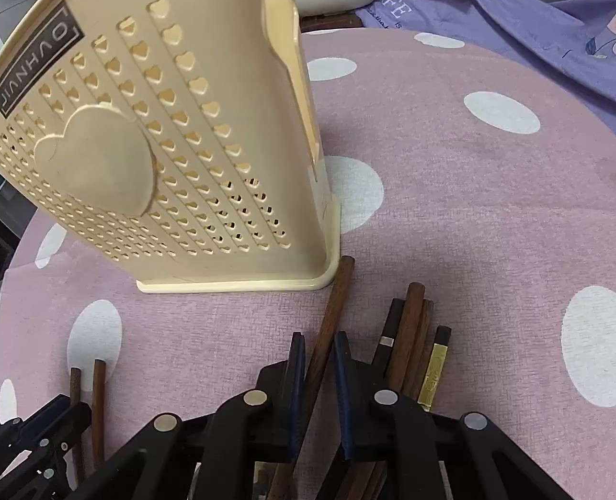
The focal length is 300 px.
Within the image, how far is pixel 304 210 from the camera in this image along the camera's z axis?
104 mm

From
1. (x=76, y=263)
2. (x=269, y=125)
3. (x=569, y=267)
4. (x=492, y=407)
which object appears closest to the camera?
(x=269, y=125)

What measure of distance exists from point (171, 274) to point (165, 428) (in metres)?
0.103

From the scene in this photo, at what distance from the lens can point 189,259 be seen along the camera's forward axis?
133mm

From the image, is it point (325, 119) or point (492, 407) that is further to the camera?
point (325, 119)

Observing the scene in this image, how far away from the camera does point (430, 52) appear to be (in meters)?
0.279

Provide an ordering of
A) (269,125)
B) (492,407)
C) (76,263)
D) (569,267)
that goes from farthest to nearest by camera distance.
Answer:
1. (76,263)
2. (569,267)
3. (492,407)
4. (269,125)

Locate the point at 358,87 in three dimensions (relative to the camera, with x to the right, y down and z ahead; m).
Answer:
(0.047, -0.157, 0.249)

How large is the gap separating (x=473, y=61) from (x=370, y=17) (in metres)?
0.306

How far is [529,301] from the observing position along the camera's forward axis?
0.115 m

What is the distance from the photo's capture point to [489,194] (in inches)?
6.04

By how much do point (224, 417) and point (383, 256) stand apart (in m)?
0.110

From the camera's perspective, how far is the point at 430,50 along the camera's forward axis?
0.930 ft

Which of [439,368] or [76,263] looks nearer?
[439,368]

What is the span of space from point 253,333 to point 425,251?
9.7 cm

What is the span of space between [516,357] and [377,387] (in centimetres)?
7.7

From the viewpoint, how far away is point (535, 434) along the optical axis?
8.1cm

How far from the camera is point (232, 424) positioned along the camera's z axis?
0.064m

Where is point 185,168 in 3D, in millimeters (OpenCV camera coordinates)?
(-37, -25, 81)

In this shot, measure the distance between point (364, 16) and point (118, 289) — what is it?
23.93 inches

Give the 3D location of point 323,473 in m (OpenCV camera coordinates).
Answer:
(0.006, 0.094, 0.098)

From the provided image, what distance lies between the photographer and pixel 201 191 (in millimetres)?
91

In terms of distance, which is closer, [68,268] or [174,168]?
[174,168]
